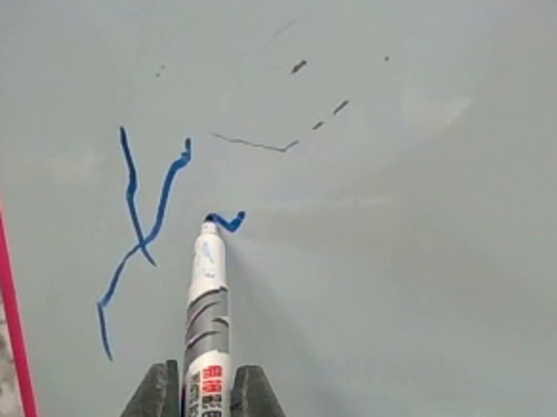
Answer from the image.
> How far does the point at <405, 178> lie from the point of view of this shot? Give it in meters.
It's roughly 0.177m from the lens.
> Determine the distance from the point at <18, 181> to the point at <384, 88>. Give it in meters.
Somewhere around 0.121m.
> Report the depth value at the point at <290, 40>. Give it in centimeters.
Depth: 18.0cm.
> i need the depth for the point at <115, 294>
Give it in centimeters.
Looks like 22.9cm.
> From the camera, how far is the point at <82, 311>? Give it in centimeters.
It's about 23.8cm away.
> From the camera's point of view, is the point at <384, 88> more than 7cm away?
Yes.
